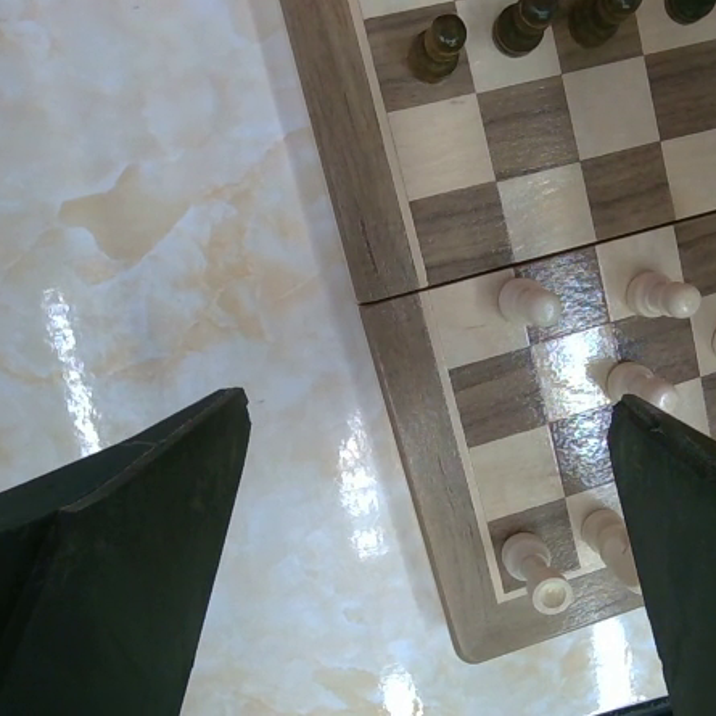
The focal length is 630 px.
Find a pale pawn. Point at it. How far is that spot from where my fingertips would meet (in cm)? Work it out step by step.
Where the fingertips would meet: at (424, 412), depth ≈ 14.9 cm
Pale pawn: at (525, 554), depth ≈ 22.3 cm
Forward = object depth − fingertip depth = 22.3 − 14.9 = 7.4 cm
Right of the fingertips ≈ 3.7 cm
Down from the fingertips ≈ 6.0 cm
Total distance = √(forward² + right² + down²) = √(7.4² + 3.7² + 6.0²) = 10.2 cm
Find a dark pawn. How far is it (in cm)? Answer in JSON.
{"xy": [596, 16], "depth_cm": 19.8}
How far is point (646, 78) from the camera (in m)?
0.216
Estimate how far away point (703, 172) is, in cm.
22.4
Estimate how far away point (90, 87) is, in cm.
21.2
